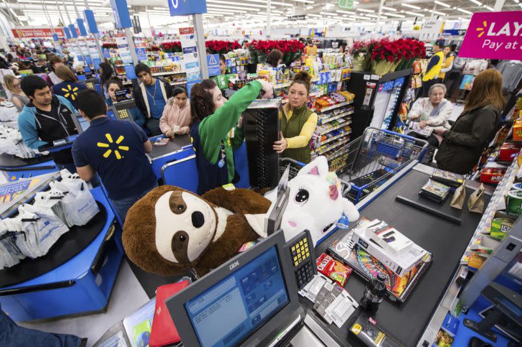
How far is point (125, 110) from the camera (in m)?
3.094
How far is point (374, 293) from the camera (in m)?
1.030
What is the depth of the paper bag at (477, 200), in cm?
168.5
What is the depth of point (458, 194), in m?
1.728
